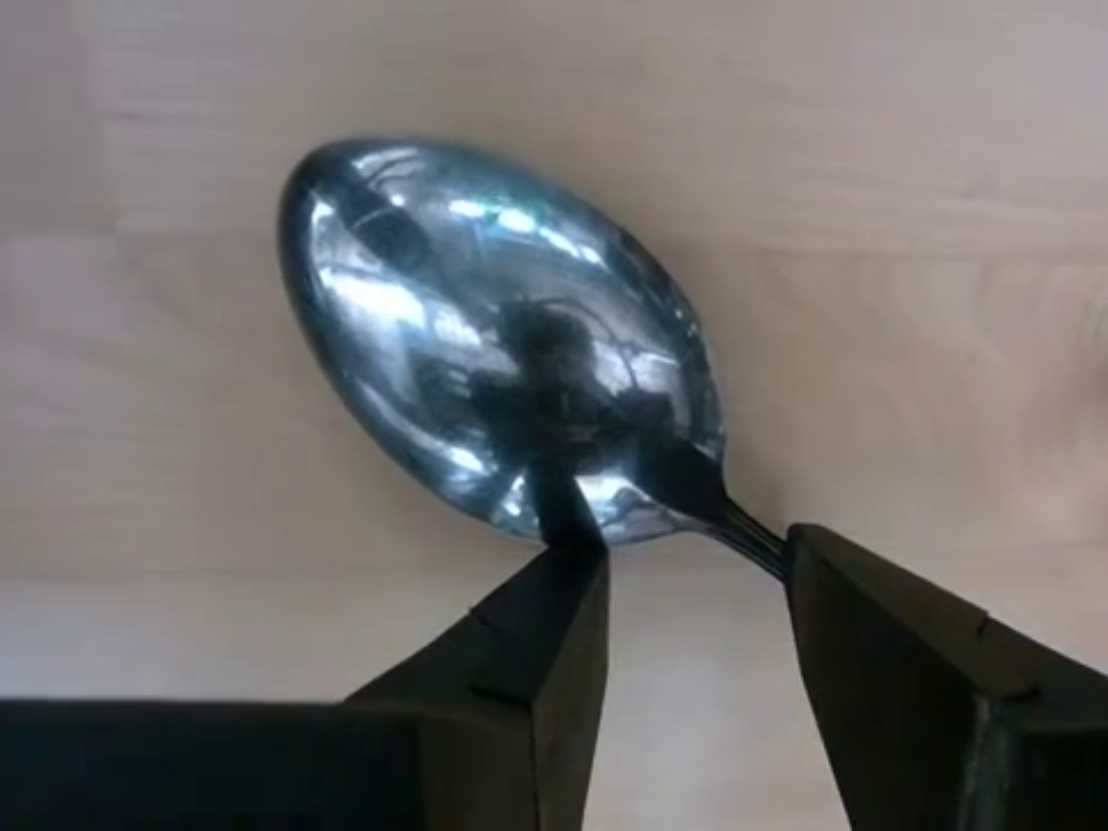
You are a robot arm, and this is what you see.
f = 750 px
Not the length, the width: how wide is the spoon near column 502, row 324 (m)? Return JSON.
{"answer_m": 0.040}
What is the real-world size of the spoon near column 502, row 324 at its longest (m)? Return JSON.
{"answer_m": 0.067}
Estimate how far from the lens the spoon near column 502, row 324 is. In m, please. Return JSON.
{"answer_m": 0.088}
